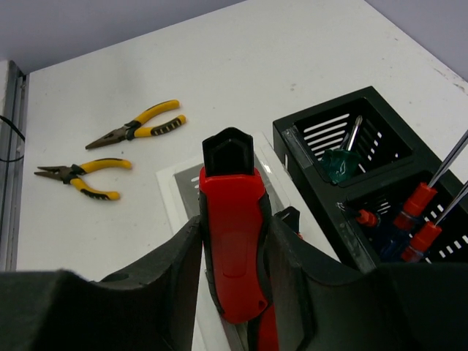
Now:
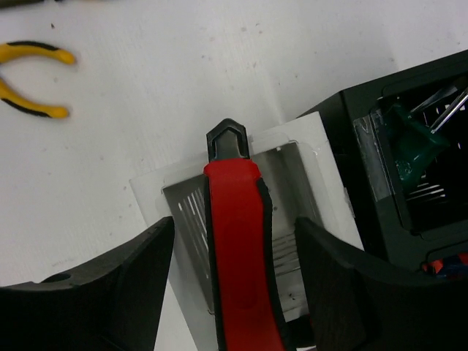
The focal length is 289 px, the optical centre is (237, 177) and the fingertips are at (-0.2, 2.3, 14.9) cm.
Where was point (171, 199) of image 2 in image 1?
[178, 181]
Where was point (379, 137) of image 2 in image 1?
[298, 137]
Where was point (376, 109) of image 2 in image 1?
[293, 125]
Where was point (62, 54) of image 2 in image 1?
[125, 162]
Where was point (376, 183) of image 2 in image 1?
[301, 159]
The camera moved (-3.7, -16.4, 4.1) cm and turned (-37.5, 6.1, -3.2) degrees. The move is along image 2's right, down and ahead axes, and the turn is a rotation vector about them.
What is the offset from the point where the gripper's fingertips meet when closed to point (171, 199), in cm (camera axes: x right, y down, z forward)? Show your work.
Same point in image 1: (178, 181)
Lens distortion: small
Without the rotation = (178, 181) rotated by (37.5, -6.1, 3.2) degrees = (130, -48)
Shift in y = -48 - 199 = -247 px
Pixels from centre = -48 - 177 = -225 px
Depth = (focal length * move down - pixels from centre * move ahead) / shift = (289 * (-16.4) - (-225) * 4.1) / (-247) = (-4739.6 - (-922.5)) / (-247) = -3817.1 / (-247) = 15.5 cm
Right of the camera = (x - centre x) * depth / focal length = (171 - 237) * 15.5 / 289 = -3.5 cm
Down from the camera = (y - centre y) * depth / focal length = (199 - 177) * 15.5 / 289 = 1.2 cm
From the fingertips = (right, down, depth) - fingertips = (-3.5, 1.2, 15.5) - (-0.2, 2.3, 14.9) = (-3.3, -1.1, 0.6) cm
Between the fingers? maybe
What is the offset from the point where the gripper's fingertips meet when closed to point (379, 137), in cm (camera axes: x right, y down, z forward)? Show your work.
Same point in image 1: (298, 137)
Lens distortion: small
Without the rotation = (298, 137) rotated by (37.5, -6.1, 3.2) degrees = (293, -107)
Shift in y = -107 - 137 = -244 px
Pixels from centre = -107 - 177 = -284 px
Depth = (focal length * move down - pixels from centre * move ahead) / shift = (289 * (-16.4) - (-284) * 4.1) / (-244) = (-4739.6 - (-1164.4)) / (-244) = -3575.2 / (-244) = 14.7 cm
Right of the camera = (x - centre x) * depth / focal length = (379 - 237) * 14.7 / 289 = 7.2 cm
Down from the camera = (y - centre y) * depth / focal length = (137 - 177) * 14.7 / 289 = -2.0 cm
From the fingertips = (right, down, depth) - fingertips = (7.2, -2.0, 14.7) - (-0.2, 2.3, 14.9) = (7.4, -4.3, -0.2) cm
Between the fingers? no
